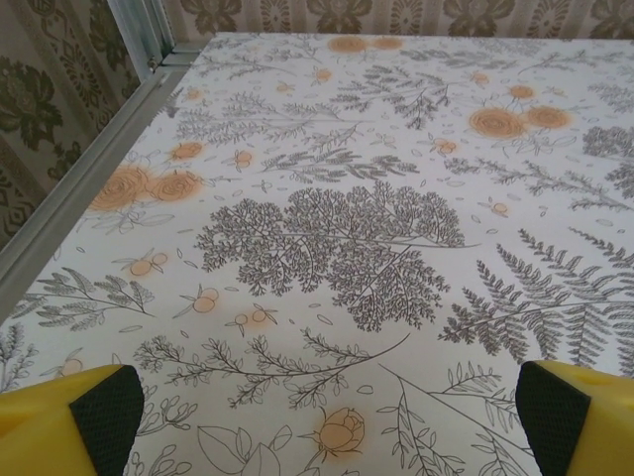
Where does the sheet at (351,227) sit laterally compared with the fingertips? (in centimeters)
Right: 1.6 cm
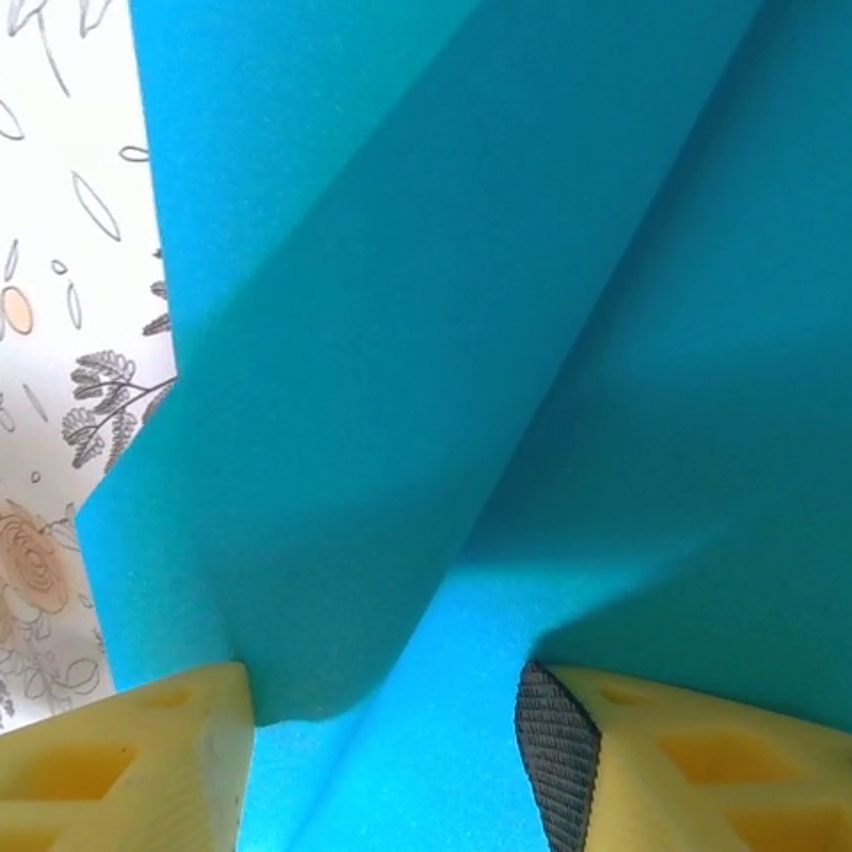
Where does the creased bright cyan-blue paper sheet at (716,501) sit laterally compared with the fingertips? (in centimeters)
Right: 3.2 cm
